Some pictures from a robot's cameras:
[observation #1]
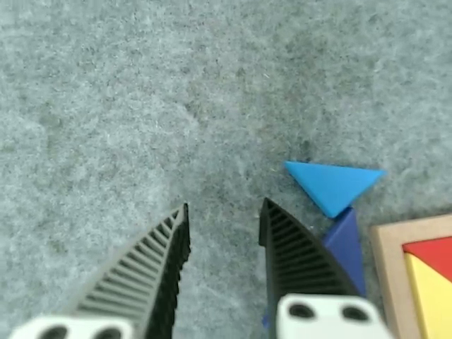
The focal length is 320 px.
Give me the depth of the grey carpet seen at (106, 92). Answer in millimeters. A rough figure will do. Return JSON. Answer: {"value_mm": 163}
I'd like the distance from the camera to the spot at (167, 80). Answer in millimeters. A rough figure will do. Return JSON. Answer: {"value_mm": 166}
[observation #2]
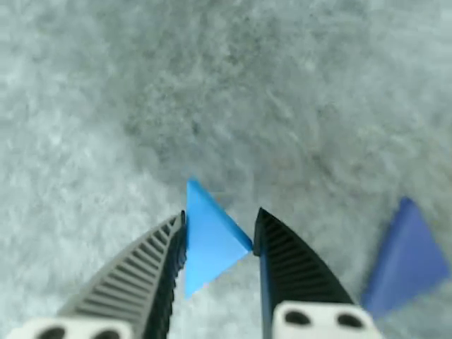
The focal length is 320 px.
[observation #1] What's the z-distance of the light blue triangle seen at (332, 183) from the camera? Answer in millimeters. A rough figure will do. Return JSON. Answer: {"value_mm": 150}
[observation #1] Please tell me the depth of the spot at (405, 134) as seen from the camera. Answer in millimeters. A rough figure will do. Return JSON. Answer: {"value_mm": 165}
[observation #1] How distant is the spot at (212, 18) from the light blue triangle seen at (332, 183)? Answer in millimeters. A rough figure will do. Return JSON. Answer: {"value_mm": 107}
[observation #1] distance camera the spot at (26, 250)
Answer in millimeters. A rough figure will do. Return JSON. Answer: {"value_mm": 148}
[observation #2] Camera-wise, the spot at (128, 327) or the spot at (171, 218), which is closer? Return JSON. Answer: {"value": "spot at (128, 327)"}
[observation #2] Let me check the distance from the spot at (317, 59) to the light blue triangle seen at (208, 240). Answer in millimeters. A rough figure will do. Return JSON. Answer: {"value_mm": 77}
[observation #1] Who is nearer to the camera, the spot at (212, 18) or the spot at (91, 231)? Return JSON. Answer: {"value": "spot at (91, 231)"}
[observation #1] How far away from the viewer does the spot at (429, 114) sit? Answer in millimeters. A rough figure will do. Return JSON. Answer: {"value_mm": 168}
